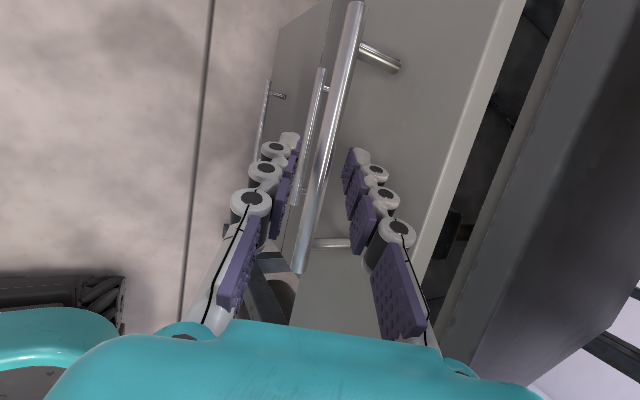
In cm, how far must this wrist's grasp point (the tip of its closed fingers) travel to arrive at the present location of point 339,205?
6.6

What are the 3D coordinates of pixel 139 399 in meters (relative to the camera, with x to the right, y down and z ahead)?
(-0.023, 0.025, 0.032)

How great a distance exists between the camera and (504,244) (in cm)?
15.8

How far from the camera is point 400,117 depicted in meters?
0.160

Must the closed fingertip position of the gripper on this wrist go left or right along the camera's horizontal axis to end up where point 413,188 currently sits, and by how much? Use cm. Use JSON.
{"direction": "right", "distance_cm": 5.3}

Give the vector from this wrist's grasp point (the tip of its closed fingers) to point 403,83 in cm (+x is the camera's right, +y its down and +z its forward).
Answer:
(5.1, -5.6, 1.1)

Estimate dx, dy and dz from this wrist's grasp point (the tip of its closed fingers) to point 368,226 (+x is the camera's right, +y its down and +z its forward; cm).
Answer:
(1.9, 2.8, -4.5)

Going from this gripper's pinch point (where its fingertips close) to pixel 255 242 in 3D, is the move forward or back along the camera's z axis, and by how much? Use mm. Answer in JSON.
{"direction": "back", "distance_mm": 66}

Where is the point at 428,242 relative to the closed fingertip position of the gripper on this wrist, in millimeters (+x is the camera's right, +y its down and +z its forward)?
(62, 42, -2)

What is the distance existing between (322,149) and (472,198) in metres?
0.242

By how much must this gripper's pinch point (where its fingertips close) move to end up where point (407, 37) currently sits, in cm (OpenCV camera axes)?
(5.4, -8.5, 1.1)

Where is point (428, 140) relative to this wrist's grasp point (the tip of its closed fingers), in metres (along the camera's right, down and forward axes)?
(0.059, -0.016, -0.008)

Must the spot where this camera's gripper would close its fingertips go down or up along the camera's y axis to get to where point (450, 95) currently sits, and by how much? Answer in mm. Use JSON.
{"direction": "up", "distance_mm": 37}

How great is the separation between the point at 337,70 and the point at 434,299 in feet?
1.060

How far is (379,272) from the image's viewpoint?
9.7 centimetres

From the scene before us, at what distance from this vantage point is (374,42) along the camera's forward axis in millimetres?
186

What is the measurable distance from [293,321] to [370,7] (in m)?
0.292

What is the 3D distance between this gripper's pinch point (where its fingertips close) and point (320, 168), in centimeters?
1.0

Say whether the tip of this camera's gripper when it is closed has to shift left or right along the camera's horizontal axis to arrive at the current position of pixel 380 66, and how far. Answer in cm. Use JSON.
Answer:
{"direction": "right", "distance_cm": 3.6}

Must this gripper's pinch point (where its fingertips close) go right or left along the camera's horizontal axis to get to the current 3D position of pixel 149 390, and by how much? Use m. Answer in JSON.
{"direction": "left", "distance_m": 0.023}
